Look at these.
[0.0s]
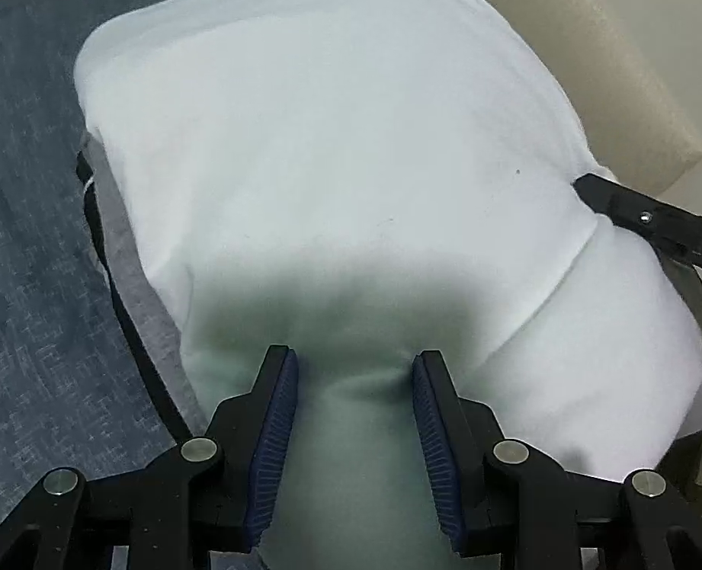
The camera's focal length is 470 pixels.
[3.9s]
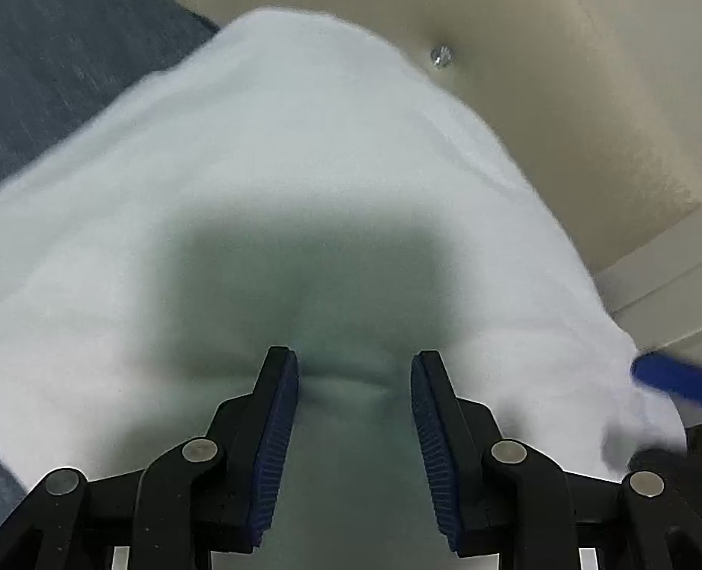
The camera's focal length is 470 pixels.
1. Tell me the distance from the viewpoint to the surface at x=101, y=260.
~14.4cm
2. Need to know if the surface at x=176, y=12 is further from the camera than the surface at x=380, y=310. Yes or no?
Yes
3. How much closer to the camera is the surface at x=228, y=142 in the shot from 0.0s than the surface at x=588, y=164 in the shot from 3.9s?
21.0cm
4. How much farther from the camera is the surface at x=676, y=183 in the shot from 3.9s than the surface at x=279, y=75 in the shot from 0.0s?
16.7cm
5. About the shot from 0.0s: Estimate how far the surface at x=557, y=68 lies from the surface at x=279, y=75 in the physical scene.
~34.1cm
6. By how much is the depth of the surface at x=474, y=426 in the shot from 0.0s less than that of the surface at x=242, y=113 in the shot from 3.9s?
6.6cm
